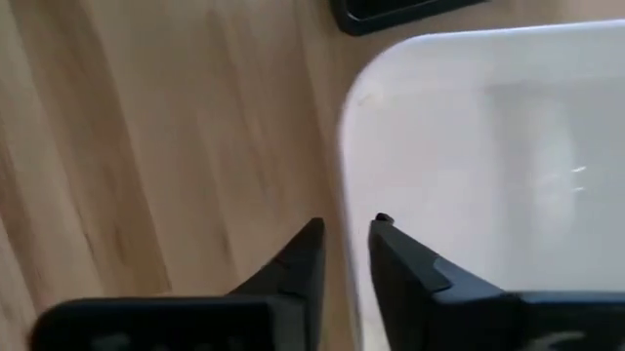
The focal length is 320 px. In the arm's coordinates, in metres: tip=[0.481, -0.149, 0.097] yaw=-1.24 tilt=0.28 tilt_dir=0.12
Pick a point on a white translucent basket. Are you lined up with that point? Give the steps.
White translucent basket: pixel (482, 133)
Spot straight below the gripper: (325, 190)
Gap right in the image ≈ 0.092 m
Gap up in the image ≈ 0.038 m
Image right, in the arm's axes = (cos(yaw), sin(yaw)) = (cos(-1.24), sin(-1.24)) = (0.325, -0.946)
Image up, in the arm's axes = (-sin(yaw), cos(yaw)) = (0.946, 0.325)
Move = gap right * image right + gap up * image up = 0.092 * (0.325, -0.946) + 0.038 * (0.946, 0.325) = (0.066, -0.075) m
New position = tip + move = (0.481, -0.149) + (0.066, -0.075) = (0.547, -0.224) m
Distance to move = sqrt(0.066^2 + (-0.075)^2) = 0.100 m
Lined up (within 0.02 m)? 0.100 >= 0.02, so no
